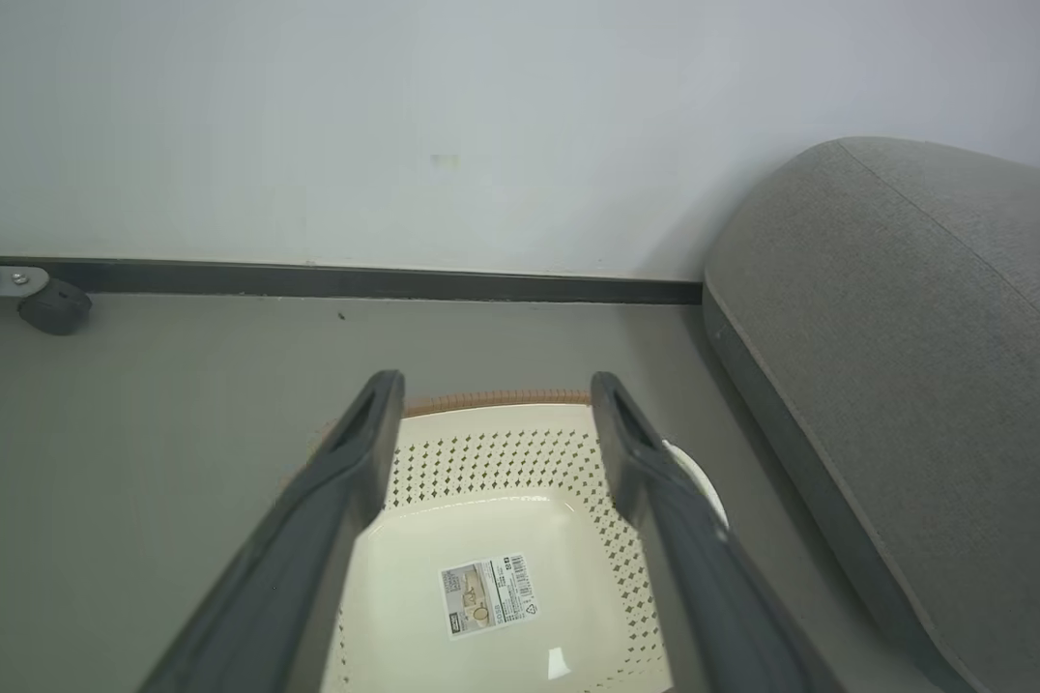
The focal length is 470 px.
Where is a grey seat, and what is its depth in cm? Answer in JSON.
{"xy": [906, 303], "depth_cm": 40.4}
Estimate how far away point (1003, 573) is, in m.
0.334
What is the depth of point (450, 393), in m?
0.574
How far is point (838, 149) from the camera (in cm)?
49.4
